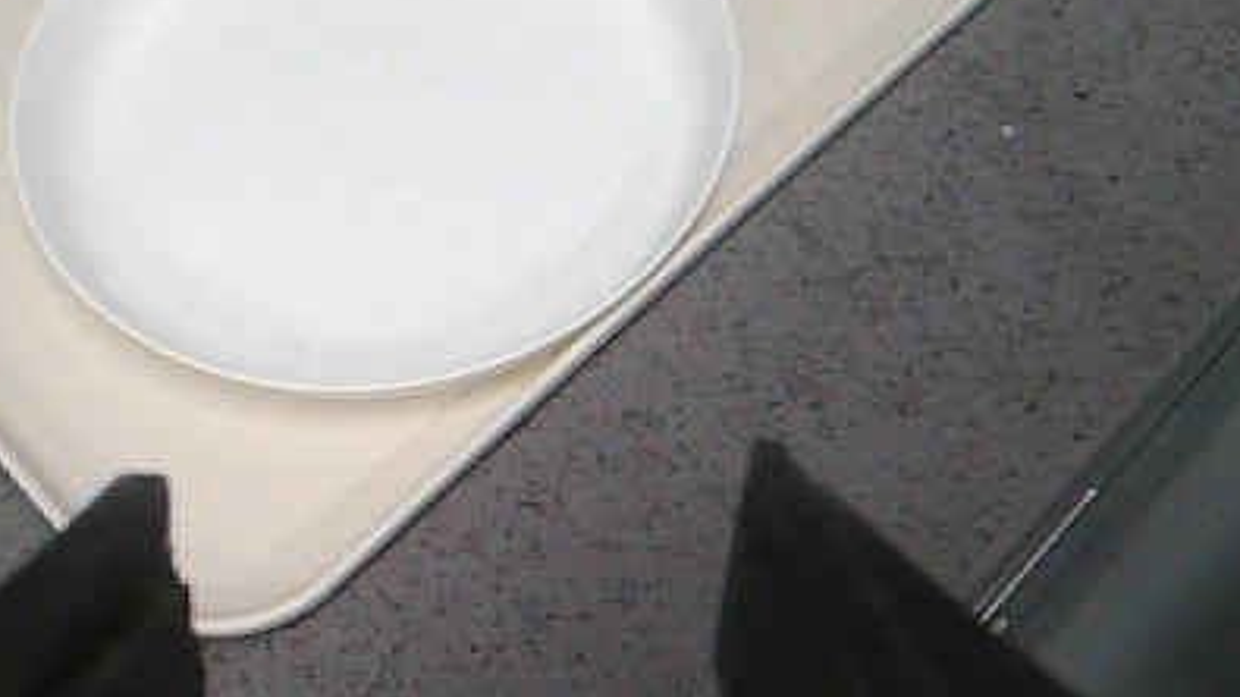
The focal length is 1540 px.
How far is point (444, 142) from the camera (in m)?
0.394
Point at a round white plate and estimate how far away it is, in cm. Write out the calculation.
Location: (378, 98)
Edges: (14, 105), (736, 105)
Size in the image = 736 - 14 = 722 px
Physical size ~ 18.2 cm
Distance = focal length * physical size / size in the image = 1540 * 18.2 / 722 = 38.8 cm
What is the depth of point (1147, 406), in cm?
34.8
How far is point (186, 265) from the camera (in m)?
0.379
